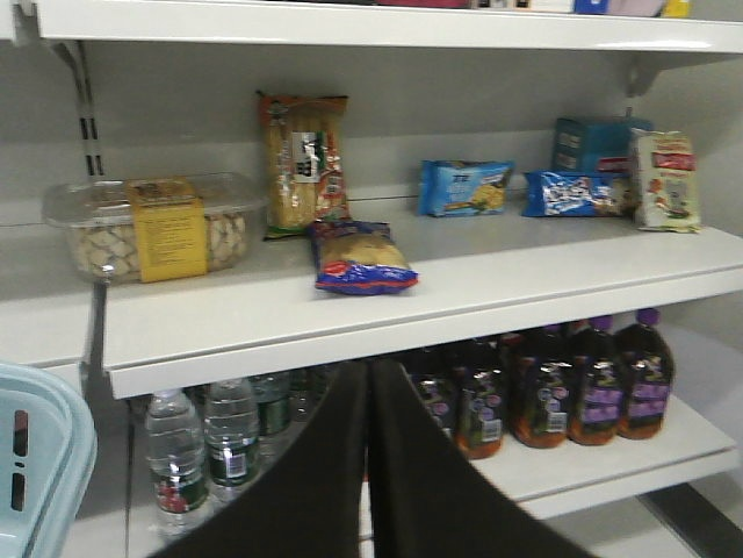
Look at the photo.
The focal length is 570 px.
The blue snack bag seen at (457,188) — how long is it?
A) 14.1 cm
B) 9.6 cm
A
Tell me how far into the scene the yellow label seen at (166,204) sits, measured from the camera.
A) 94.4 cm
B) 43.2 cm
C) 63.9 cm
C
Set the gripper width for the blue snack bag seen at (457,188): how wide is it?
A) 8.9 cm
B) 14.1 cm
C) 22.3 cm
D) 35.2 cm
A
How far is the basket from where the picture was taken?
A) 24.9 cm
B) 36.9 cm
B
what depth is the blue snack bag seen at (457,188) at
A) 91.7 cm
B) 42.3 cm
A
